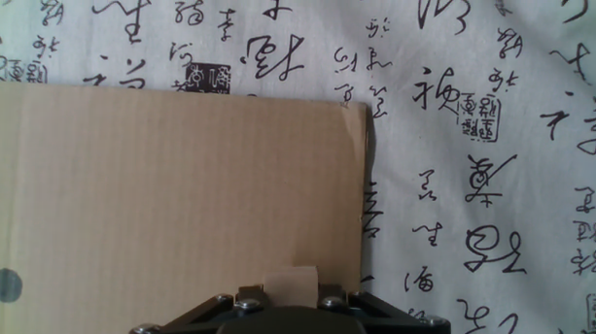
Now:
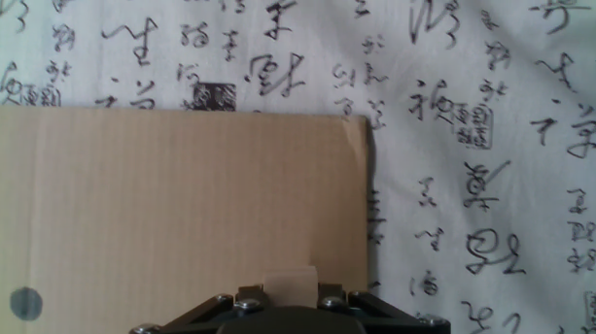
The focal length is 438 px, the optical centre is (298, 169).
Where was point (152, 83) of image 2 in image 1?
[143, 61]
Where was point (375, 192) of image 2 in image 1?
[373, 184]
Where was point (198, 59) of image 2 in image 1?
[193, 38]
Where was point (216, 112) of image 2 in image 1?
[209, 94]
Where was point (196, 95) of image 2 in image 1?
[189, 76]
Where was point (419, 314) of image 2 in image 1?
[413, 310]
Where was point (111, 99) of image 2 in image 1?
[100, 77]
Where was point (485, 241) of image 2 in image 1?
[486, 238]
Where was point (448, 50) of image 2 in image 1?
[457, 37]
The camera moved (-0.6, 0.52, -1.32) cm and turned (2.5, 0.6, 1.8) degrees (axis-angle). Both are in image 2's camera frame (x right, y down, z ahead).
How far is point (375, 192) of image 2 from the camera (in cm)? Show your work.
In image 1: (373, 184)
Lens distortion: small
Corrected for the turn = (373, 184) rotated by (-2.5, -0.6, -1.8) degrees = (369, 201)
Parallax in y = 201 − 192 = 9 px, too small to triangulate
Estimated depth ≈ 30.6 cm
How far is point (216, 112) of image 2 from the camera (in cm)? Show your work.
In image 1: (209, 94)
Lens distortion: small
Corrected for the turn = (209, 94) rotated by (-2.5, -0.6, -1.8) degrees = (203, 116)
Parallax in x = 203 − 216 = -13 px
Pixels from centre = 203 − 298 = -95 px
Depth = (focal length × move right − pixels from centre × move ahead) ÷ parallax = (438 × (-0.6) − (-95) × (-1.32)) ÷ (-13) = (-262.8 − 125.4) ÷ (-13) = -388.2 ÷ (-13) = 29.9 cm
